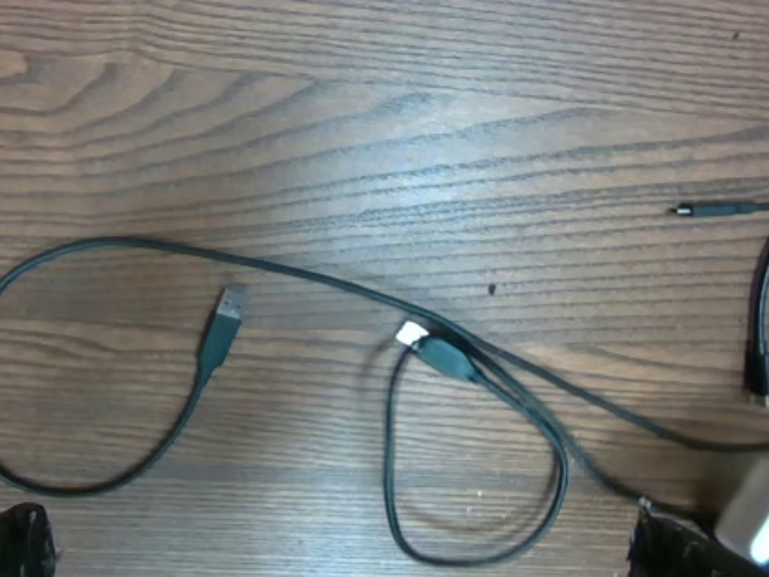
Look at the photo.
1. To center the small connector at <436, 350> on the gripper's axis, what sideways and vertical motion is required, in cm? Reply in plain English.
In the gripper's own frame, pointing the fingers straight at the small connector at <436, 350> calls for a shift of 4.3 cm right and 7.0 cm down.
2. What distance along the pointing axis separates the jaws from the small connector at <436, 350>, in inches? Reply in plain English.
Along the gripper's pointing direction, the small connector at <436, 350> lies ahead of the fingertips by 7.8 in.
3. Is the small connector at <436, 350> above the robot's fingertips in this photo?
Yes.
